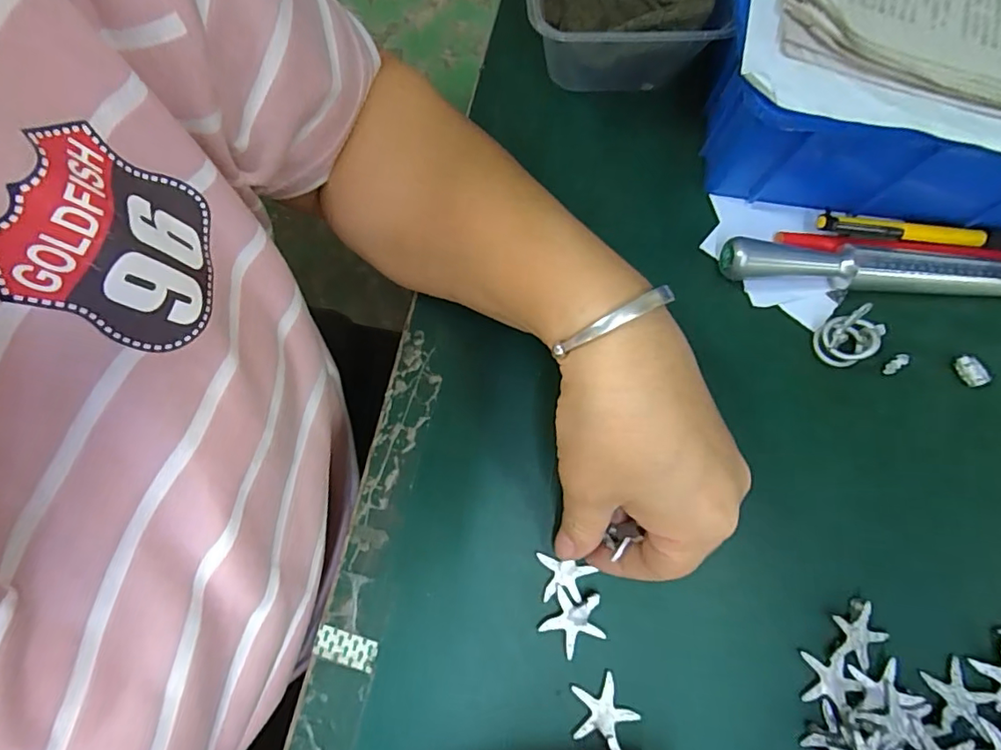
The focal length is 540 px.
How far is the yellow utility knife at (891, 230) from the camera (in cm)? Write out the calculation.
Opposite edges: (815, 221), (988, 240)
Actual size across the view ≈ 9.0 cm
Size in pixels = sqrt((988 - 815)^2 + (240 - 221)^2) = 174 px
Distance from the camera = focal length * actual size / size in pixels = 540 * 9.0 / 174 = 27.9 cm
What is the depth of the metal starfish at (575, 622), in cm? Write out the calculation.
Opposite edges: (538, 631), (599, 595)
Actual size across the view ≈ 3.2 cm
Size in pixels = sqrt((599 - 538)^2 + (631 - 595)^2) = 71 px
Distance from the camera = focal length * actual size / size in pixels = 540 * 3.2 / 71 = 24.3 cm
